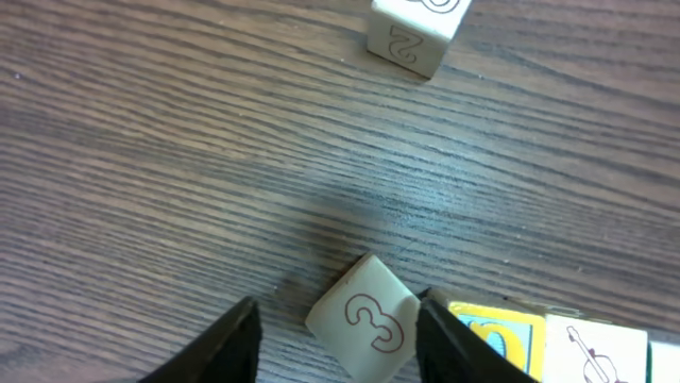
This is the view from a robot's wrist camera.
Prompt: How distant is the violin block at (596, 351) from the gripper fingertips?
Response: About 7.8 cm

